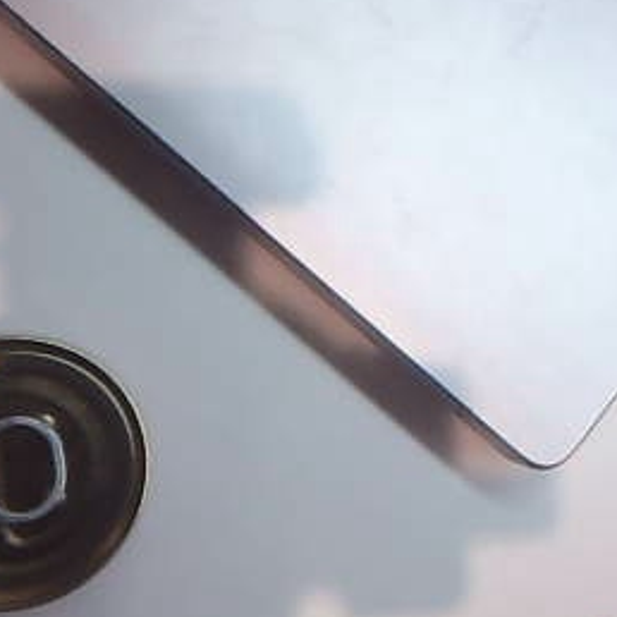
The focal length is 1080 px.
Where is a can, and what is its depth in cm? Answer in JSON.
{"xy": [5, 453], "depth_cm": 22.1}
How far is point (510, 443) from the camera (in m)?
0.257
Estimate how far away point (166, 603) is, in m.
0.256
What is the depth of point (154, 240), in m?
0.266
